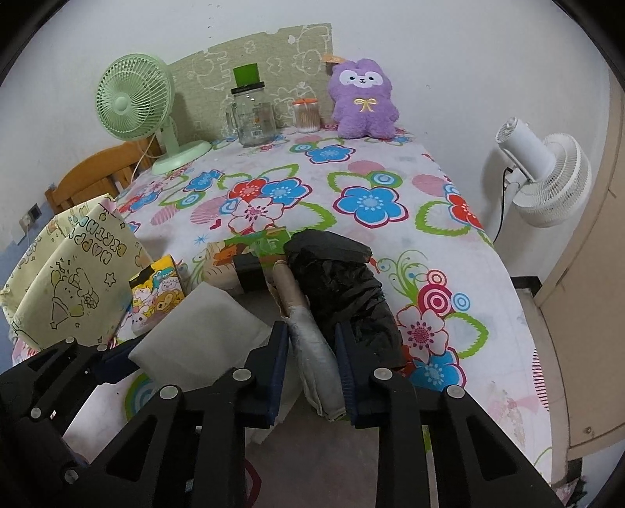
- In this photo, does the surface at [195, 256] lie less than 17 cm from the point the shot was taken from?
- no
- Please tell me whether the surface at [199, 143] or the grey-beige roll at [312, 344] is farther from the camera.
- the surface at [199, 143]
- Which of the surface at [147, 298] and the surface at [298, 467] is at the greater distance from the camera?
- the surface at [147, 298]
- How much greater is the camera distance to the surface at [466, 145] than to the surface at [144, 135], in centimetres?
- 12.5 cm
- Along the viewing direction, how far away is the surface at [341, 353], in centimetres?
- 10.1 cm
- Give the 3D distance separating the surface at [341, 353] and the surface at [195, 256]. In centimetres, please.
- 18.9 cm
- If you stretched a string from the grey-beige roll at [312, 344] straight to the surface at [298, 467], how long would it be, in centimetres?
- 7.3 cm
